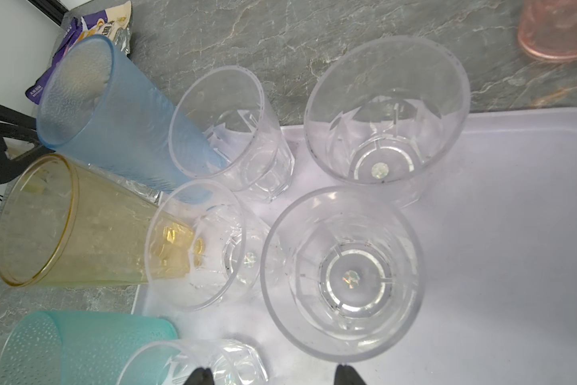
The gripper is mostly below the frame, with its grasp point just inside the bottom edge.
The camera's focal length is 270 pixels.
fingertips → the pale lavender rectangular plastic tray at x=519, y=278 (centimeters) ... 18.2
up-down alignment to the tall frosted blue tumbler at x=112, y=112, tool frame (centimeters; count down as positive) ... -7.1
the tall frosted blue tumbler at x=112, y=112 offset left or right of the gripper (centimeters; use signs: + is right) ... -10.6
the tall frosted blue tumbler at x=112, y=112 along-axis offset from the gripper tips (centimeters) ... 12.5
